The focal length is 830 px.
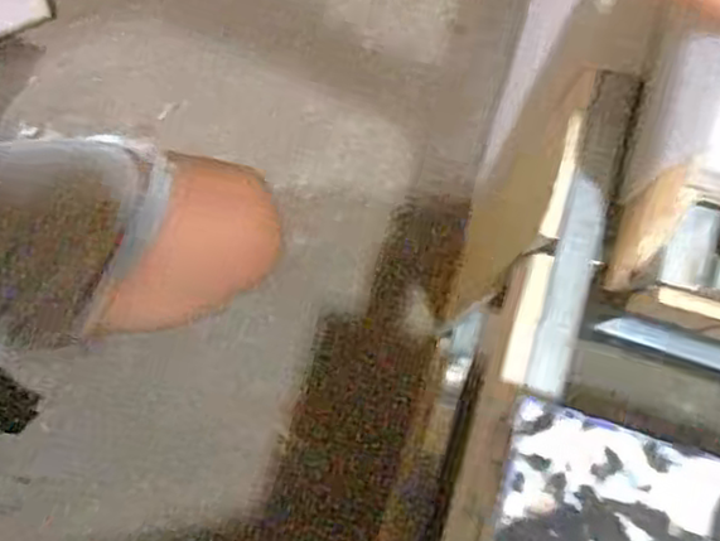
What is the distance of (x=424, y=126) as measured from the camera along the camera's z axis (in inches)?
32.36

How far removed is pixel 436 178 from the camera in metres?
0.808

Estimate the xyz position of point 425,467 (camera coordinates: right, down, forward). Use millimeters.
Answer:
(55, 167, 729)

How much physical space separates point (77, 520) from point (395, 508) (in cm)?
26.9

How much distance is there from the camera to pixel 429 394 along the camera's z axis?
2.409 feet

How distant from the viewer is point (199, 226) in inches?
22.97

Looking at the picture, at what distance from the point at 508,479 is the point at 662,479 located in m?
0.055

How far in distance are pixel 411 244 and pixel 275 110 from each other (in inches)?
7.73

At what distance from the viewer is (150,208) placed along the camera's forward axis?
1.896ft

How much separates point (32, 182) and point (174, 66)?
318mm

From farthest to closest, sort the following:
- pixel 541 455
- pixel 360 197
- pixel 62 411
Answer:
pixel 360 197 > pixel 62 411 > pixel 541 455

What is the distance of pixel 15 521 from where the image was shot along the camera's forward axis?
69.9cm

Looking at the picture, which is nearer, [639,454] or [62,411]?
[639,454]

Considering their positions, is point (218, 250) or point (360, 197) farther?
point (360, 197)

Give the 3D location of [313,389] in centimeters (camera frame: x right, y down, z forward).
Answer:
(-4.3, 10.4, 75.2)

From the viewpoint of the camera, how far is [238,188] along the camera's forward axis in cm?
59.0

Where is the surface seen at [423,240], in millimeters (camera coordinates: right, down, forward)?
(59, -30, 784)

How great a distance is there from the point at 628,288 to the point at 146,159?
34.5 centimetres

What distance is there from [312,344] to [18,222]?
0.295 metres

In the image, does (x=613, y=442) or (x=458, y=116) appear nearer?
(x=613, y=442)

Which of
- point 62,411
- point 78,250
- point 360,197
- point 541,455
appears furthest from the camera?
point 360,197

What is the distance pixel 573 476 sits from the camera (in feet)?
1.014

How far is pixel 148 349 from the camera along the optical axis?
75.3 centimetres
